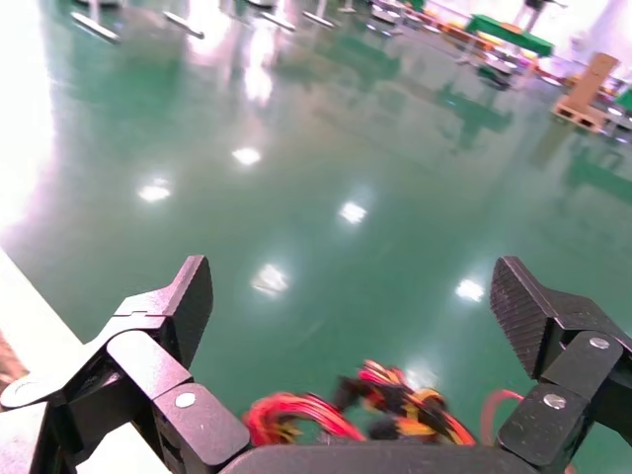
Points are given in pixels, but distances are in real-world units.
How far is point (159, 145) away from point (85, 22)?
173.3cm

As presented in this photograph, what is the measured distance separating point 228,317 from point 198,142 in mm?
1158

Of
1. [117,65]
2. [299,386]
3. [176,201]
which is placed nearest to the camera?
[299,386]

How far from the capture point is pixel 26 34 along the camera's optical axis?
2.696m

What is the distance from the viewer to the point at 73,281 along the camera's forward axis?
4.438 feet

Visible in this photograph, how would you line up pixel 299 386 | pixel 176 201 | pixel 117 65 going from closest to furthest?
pixel 299 386
pixel 176 201
pixel 117 65

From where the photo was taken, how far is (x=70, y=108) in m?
2.151

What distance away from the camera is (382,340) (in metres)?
1.504

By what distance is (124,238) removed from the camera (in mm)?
1562

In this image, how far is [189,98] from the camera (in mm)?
2602

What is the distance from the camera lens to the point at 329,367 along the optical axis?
135.2 centimetres

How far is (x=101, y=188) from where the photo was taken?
5.711ft

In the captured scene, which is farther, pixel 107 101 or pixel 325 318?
pixel 107 101

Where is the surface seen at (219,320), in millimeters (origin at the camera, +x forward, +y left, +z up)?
(1388, 310, -269)

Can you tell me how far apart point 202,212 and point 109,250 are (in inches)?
16.34

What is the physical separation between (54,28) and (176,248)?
2.301 meters

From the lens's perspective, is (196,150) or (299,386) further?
(196,150)

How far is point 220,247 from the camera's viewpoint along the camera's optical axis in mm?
1659

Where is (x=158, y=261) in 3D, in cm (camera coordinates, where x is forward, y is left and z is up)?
(151.9, 55.4, -8.5)

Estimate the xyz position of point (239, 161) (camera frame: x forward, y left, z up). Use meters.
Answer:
(2.188, 0.387, 0.381)

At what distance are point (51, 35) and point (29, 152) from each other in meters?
1.467

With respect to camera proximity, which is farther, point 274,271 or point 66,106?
point 66,106

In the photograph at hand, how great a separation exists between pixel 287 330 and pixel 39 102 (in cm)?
172.9
